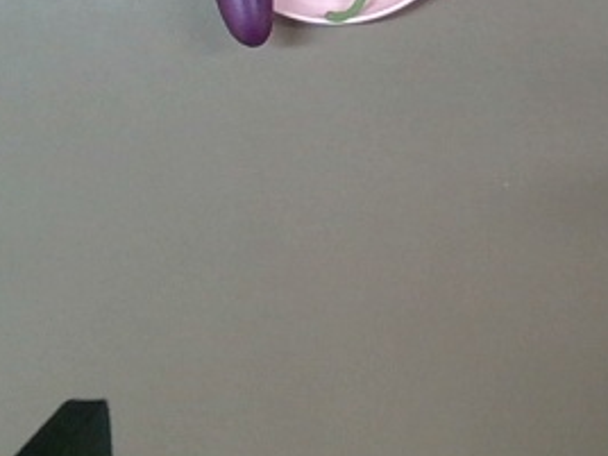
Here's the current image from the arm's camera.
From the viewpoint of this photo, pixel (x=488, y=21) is 590 mm away.
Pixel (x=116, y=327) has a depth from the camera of 699 mm.
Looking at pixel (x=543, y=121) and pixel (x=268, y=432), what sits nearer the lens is pixel (x=543, y=121).
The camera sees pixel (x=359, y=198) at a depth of 640 mm.
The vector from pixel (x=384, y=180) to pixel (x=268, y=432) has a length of 217 mm.
